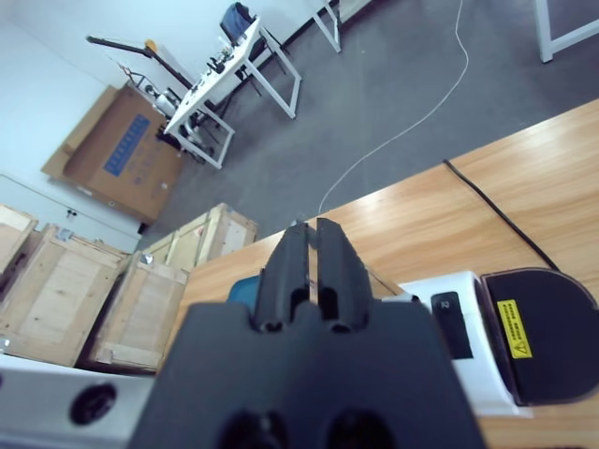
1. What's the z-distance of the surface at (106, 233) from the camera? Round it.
407cm
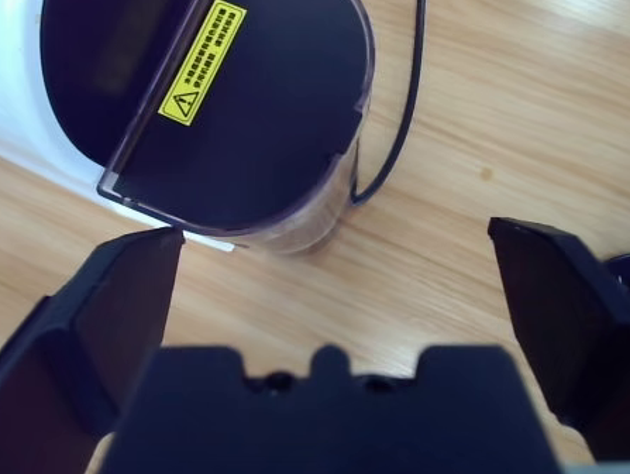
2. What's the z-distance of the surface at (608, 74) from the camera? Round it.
30cm
